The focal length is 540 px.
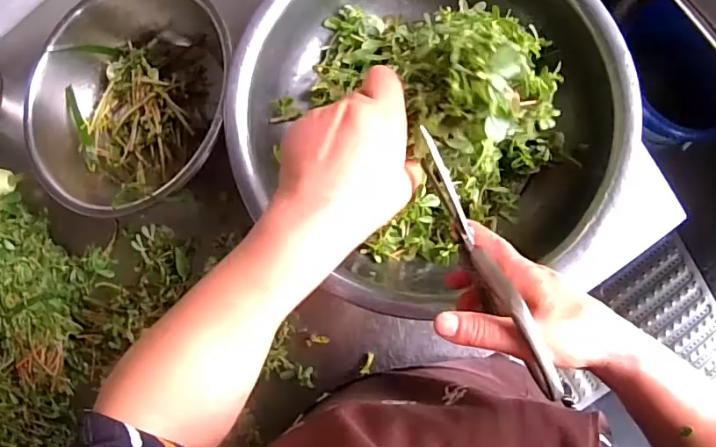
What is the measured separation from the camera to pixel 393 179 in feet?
1.069

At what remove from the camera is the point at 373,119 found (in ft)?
1.041

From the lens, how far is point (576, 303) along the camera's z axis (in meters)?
0.317

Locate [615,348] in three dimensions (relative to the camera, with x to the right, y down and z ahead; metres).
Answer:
(0.160, 0.081, 0.304)

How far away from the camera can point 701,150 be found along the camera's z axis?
1.133 m

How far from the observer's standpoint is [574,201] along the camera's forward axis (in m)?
0.495

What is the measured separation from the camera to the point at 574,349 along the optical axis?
306 mm

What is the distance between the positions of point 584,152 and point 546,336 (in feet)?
0.944

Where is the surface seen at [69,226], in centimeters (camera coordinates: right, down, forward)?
(-40.3, 1.3, 68.1)

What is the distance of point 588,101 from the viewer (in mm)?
510

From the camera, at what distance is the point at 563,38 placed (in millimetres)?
530

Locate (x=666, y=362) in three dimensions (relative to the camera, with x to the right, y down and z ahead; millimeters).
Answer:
(200, 96, 303)

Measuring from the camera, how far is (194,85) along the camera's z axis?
615 mm

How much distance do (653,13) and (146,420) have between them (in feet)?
3.465
